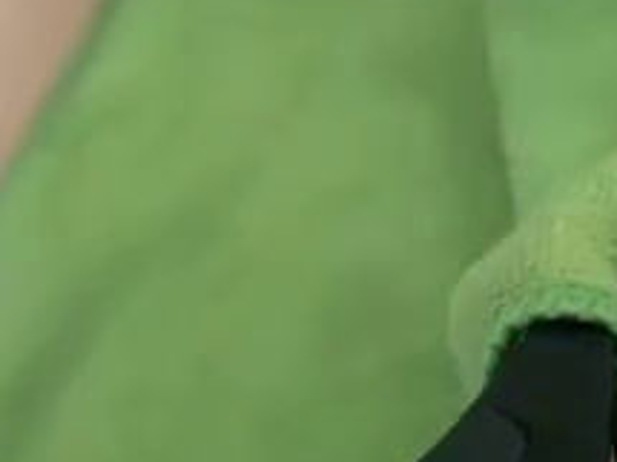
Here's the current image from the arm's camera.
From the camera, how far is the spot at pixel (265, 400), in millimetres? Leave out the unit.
253
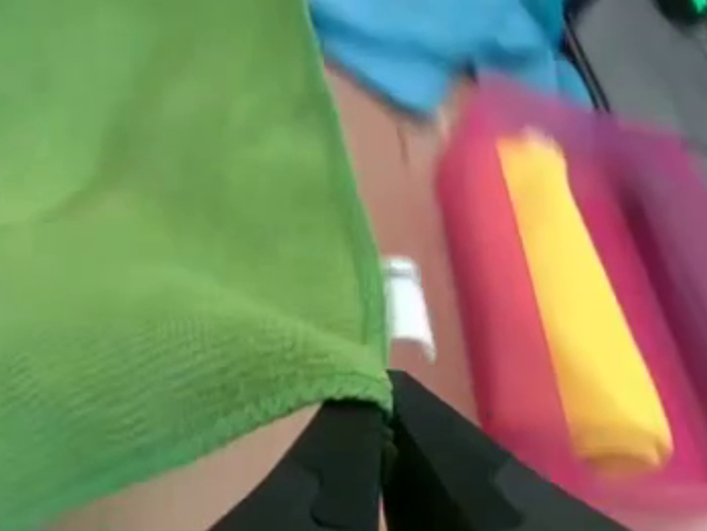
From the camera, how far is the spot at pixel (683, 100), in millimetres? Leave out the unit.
2680
